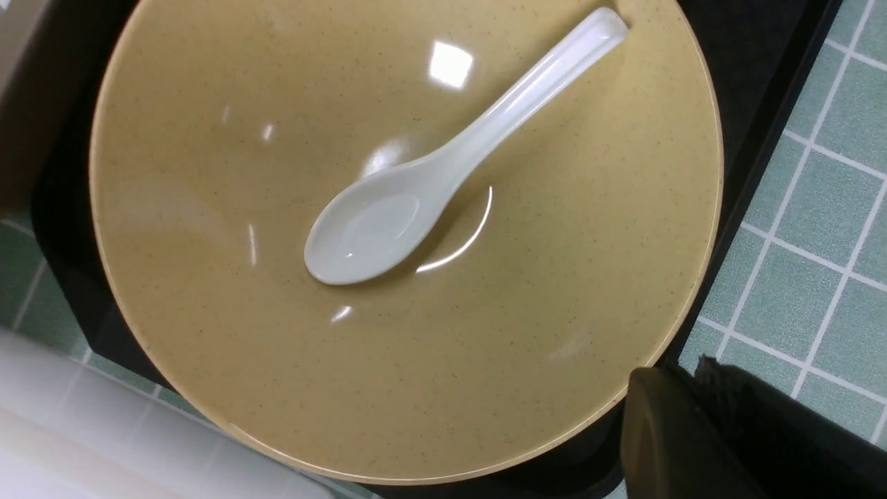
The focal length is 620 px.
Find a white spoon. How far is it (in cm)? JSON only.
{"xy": [443, 167], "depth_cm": 26.8}
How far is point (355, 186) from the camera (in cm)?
27.8
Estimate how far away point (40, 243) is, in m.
0.296
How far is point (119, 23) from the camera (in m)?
0.291
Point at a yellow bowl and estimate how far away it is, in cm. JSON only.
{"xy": [207, 207], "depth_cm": 26.1}
